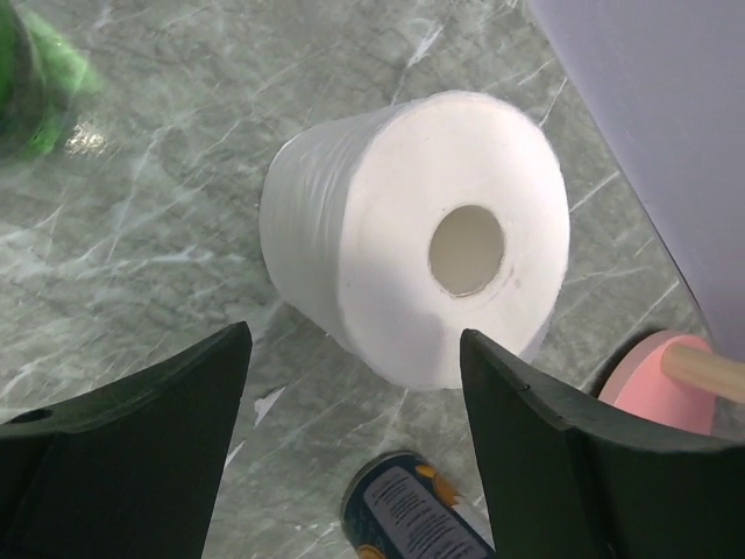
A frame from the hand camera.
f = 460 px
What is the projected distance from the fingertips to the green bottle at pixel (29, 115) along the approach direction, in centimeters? 4.9
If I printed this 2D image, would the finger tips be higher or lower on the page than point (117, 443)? higher
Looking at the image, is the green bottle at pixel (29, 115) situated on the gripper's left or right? left
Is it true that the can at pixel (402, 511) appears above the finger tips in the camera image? no
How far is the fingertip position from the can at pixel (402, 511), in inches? 6.2
